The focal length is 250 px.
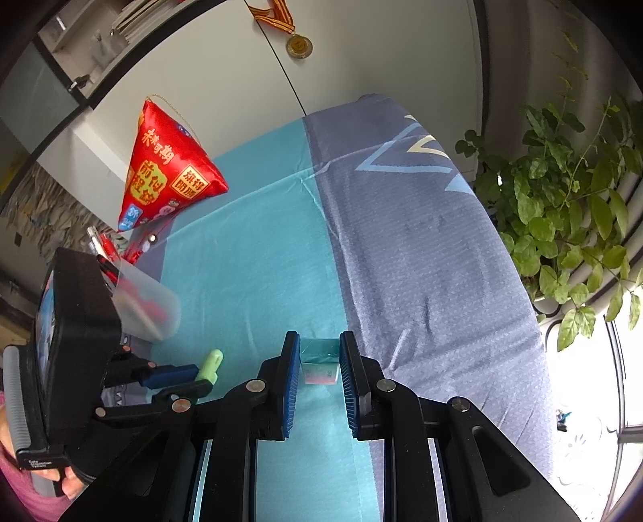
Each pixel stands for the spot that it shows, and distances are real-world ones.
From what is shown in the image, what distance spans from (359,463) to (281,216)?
0.821 ft

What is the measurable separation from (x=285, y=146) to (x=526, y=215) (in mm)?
386

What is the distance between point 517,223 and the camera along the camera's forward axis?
35.7 cm

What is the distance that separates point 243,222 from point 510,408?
32.6 centimetres

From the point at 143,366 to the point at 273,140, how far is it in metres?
0.376

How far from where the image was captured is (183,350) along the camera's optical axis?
235mm

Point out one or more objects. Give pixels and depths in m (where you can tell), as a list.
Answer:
- clear sleeve [319,361]
- grey-blue cloth [422,262]: 0.192 m
- leafy plant [562,209]

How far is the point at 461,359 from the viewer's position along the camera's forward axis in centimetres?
14.6

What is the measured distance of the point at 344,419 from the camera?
15.6 cm

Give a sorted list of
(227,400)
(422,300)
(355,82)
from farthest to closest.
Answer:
(355,82)
(422,300)
(227,400)

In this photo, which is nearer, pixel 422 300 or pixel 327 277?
pixel 422 300

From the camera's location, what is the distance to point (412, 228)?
0.685 ft

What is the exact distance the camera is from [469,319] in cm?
15.7

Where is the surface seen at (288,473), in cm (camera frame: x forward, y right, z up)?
(14.6, -2.4, -15.5)

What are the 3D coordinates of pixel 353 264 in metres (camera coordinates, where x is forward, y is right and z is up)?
(0.213, 0.030, 0.008)

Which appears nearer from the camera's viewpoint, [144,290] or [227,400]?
[227,400]

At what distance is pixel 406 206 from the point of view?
0.222 meters

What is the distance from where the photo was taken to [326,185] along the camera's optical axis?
26.9 cm
